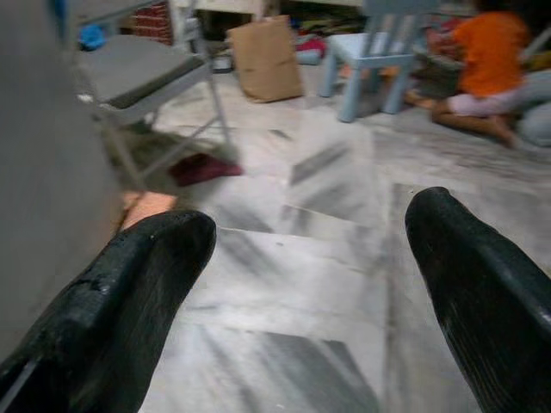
How far does point <381, 359> lie from the point of view of this shot in mm? A rough figure will do. Format: JSON
Answer: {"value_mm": 815}
Point <187, 80> — depth in mm? A rough figure will do. Format: JSON
Answer: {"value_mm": 969}
Relative to the camera, is point <414, 249> nearer than point <163, 225>? Format: JSON
Answer: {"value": false}
Distance, point <187, 80> to point <163, 225> in mm? A rough figure will do. Format: JSON
Answer: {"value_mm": 981}
Is point <268, 362> more distant from the camera than 1100 mm? Format: JSON
Answer: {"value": false}
Which is the more distant of point <362, 58> and point <347, 385>? Format: JSON
Answer: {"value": "point <362, 58>"}
